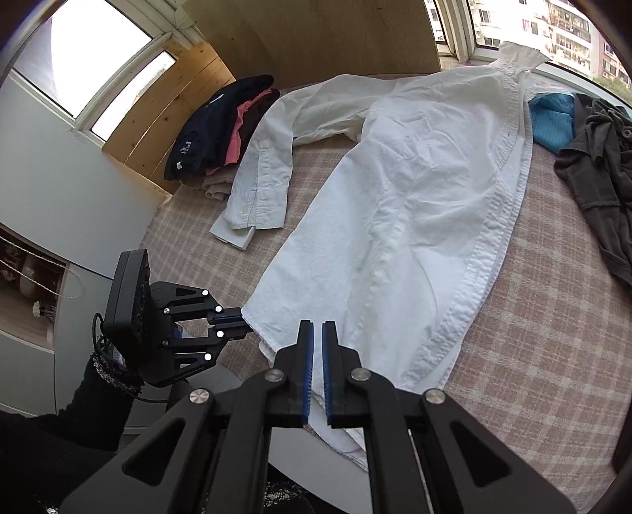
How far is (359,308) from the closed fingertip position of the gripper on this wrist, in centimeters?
11.2

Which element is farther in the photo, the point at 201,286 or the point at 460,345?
the point at 201,286

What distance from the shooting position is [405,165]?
263 millimetres

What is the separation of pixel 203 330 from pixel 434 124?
1.516ft

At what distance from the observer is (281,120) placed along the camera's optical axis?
0.353m

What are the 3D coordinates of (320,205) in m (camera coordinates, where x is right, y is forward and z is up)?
(0.005, 0.299, 0.073)

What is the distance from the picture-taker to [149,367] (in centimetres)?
18.1

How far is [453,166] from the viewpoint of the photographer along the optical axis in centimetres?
23.7

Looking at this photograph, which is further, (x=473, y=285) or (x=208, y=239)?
(x=208, y=239)

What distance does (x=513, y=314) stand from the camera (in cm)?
17.5

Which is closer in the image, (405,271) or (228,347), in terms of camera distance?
(405,271)

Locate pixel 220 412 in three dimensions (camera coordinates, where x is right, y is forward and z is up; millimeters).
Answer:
(-31, 63, -47)

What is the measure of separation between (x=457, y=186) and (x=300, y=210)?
211 millimetres

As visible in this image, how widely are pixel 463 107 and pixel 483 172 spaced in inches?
5.36

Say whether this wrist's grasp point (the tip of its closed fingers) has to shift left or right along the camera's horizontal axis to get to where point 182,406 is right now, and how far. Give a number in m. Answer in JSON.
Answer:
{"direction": "left", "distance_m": 0.044}

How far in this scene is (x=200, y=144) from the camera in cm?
36.5

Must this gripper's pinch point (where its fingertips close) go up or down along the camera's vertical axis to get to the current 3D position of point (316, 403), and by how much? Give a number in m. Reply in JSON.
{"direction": "down", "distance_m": 0.110}

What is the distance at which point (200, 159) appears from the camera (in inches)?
14.26

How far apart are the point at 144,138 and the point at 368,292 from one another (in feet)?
2.280

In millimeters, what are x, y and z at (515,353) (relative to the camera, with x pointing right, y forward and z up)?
(189, 161, -85)

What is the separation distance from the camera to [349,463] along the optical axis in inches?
7.46

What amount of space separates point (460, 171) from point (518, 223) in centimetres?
9.0

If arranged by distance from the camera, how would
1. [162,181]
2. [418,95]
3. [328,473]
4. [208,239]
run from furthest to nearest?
[162,181] → [208,239] → [418,95] → [328,473]

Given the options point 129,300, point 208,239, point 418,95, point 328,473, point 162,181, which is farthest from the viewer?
point 162,181

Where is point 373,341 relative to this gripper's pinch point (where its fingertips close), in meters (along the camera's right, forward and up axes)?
(0.052, 0.087, -0.036)

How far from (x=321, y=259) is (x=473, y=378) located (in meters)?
0.205

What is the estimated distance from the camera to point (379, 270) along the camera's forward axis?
0.780 ft
